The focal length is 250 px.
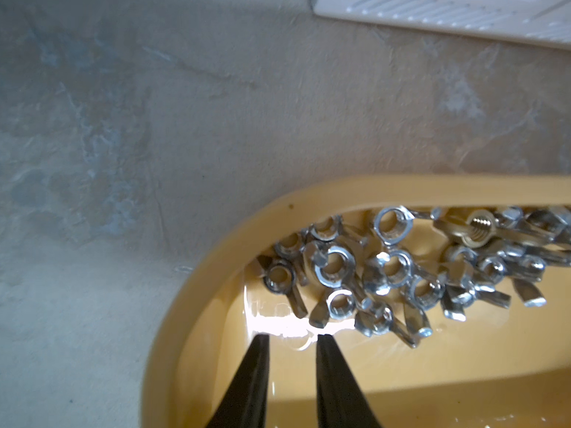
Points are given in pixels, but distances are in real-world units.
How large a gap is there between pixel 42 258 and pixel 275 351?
0.355ft

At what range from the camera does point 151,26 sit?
0.304 ft

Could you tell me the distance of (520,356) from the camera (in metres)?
0.141

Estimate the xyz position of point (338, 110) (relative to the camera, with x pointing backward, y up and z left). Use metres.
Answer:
(-0.105, 0.042, -0.023)

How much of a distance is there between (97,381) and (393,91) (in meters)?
0.184

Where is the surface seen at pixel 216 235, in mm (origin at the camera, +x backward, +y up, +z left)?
(-112, -9, 30)

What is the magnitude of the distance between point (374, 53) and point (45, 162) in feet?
0.454

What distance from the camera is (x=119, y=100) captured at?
0.319ft

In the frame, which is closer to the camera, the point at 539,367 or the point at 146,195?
the point at 146,195

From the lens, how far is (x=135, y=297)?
114 mm

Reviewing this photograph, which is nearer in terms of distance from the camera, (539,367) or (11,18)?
(11,18)

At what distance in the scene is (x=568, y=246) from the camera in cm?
12.0

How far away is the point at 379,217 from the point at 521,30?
90 millimetres

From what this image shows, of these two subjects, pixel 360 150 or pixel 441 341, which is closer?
pixel 360 150

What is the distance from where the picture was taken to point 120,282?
11.2 cm

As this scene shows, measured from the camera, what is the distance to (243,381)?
0.070 m

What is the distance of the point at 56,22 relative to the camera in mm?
90
